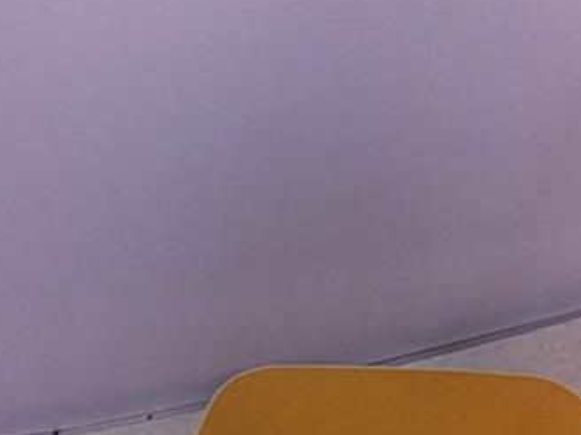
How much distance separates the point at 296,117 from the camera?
0.575 m

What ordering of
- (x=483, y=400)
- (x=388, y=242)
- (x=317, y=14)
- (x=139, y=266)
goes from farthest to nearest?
(x=388, y=242), (x=139, y=266), (x=317, y=14), (x=483, y=400)

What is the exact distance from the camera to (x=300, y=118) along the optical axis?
22.70 inches

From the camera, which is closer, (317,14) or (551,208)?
(317,14)

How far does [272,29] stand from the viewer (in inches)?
21.08

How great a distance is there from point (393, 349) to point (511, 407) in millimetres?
239

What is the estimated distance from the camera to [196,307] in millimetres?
621

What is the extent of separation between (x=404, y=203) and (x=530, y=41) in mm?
223

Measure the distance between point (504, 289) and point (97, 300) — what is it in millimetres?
481

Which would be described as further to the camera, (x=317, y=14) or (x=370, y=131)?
(x=370, y=131)

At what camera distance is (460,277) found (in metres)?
0.709

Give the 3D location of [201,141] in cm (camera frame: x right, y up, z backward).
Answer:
(-8.0, 6.9, -55.9)

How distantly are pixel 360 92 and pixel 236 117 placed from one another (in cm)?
12.0

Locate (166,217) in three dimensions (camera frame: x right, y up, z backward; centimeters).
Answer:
(-11.6, 0.1, -57.6)

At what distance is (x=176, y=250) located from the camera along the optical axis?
0.593 meters

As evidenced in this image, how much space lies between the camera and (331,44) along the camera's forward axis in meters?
0.556

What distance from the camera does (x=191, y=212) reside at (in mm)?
581

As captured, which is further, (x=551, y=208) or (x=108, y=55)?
(x=551, y=208)

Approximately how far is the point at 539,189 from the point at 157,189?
434 mm

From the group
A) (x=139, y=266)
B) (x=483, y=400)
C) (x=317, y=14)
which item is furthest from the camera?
(x=139, y=266)

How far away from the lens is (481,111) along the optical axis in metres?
0.629

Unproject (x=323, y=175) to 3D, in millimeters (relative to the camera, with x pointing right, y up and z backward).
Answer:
(32, 41, -606)

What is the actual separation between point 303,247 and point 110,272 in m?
0.195
